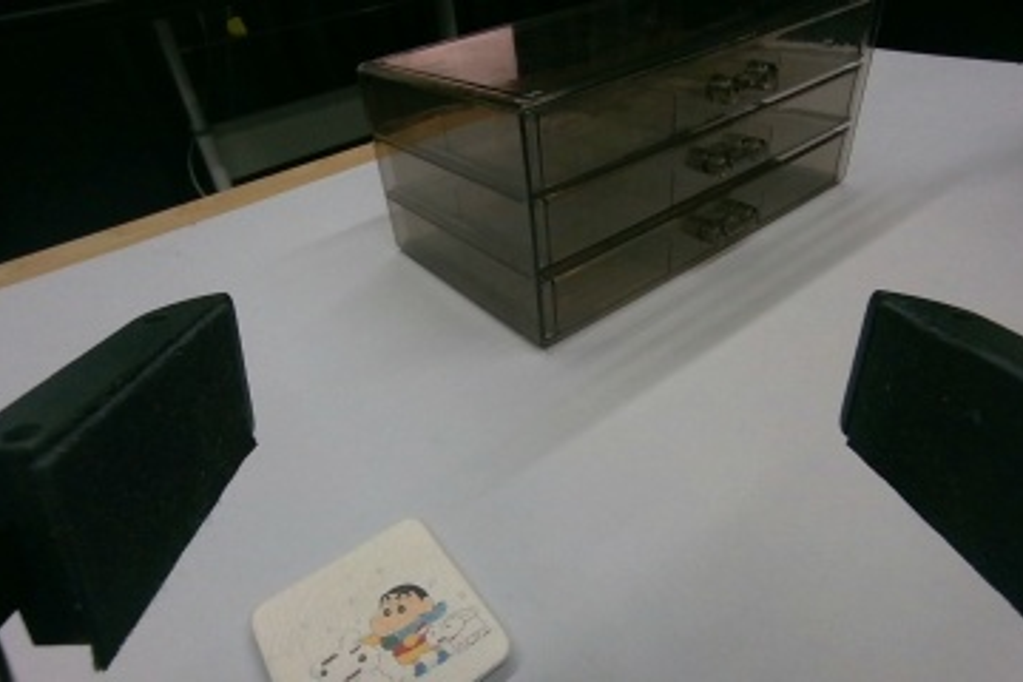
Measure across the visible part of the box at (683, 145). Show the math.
Actual span ≈ 26.5 cm
Edges: (393, 218), (857, 102)
Span in pixels = √((857 - 393)² + (218 - 102)²) = 478 px
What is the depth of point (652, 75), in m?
0.24
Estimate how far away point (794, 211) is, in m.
0.35
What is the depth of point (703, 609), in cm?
17.4
